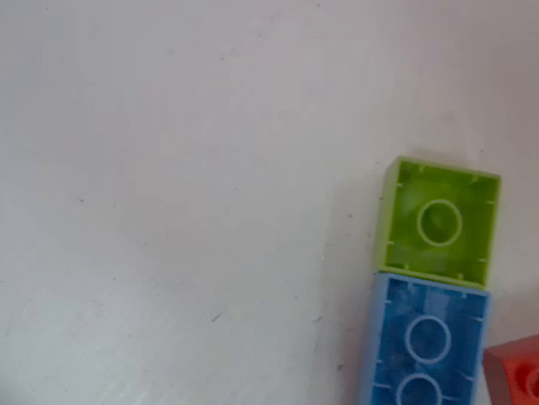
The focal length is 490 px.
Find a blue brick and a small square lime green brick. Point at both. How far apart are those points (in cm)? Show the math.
Blue brick: at (426, 317), depth ≈ 14.5 cm
Small square lime green brick: at (440, 201), depth ≈ 14.7 cm
Difference in the image plane ≈ 3.2 cm
Depth difference = 14.7 − 14.5 = 0.2 cm
Straight-line distance = √(difference in the image plane² + depth difference²) = √(3.2² + 0.2²) = 3.2 cm
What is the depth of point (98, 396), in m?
0.162
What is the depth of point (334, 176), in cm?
16.8
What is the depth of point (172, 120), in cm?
16.7
